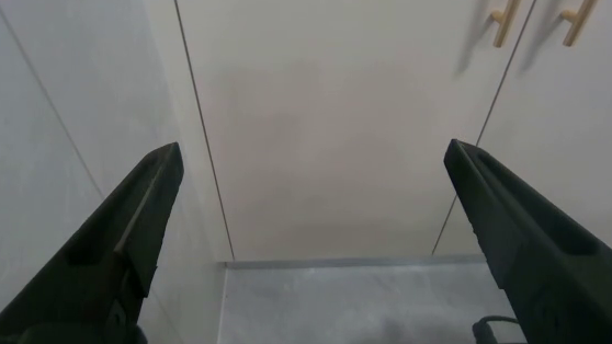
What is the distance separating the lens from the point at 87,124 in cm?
24.8

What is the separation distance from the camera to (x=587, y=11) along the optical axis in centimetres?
39.4

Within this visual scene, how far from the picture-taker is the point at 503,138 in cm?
53.1

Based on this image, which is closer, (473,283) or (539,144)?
(539,144)

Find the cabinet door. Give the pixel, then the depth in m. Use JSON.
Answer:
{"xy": [346, 111], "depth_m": 0.468}

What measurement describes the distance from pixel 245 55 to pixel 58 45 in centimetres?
20.7

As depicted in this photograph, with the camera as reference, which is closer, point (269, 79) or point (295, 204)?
point (269, 79)

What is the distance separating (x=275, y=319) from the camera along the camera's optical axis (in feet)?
2.28

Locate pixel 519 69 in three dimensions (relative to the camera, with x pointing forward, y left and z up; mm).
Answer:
(454, -266, 128)

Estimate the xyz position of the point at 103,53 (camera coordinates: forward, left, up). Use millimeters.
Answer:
(270, 158, 93)

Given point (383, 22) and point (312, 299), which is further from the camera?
point (312, 299)

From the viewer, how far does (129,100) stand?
31.4 cm

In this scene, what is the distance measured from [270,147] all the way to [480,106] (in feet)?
0.95

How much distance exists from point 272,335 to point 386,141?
0.43m

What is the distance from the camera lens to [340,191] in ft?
1.89

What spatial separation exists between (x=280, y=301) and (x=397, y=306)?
242 millimetres

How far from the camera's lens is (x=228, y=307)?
69.8cm

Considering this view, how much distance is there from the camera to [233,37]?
384 mm
